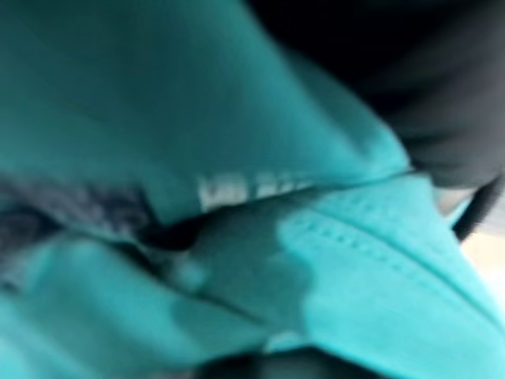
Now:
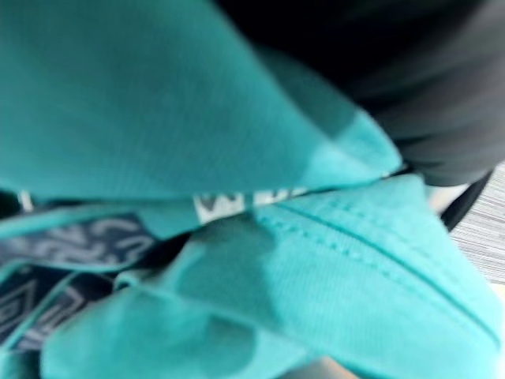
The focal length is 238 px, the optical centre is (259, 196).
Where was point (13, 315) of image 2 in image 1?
out of view
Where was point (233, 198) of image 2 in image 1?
moved
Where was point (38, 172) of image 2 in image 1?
out of view
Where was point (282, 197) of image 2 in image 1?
moved
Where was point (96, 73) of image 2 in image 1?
out of view
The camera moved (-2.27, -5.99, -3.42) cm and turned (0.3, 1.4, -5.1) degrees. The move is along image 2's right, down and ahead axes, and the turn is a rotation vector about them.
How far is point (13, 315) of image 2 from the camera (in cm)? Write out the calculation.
In image 1: out of view, so can't triangulate
Depth by eye ≈ 6.5 cm
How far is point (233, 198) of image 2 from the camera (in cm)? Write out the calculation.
In image 1: it moved, so can't triangulate
Depth by eye ≈ 6.2 cm
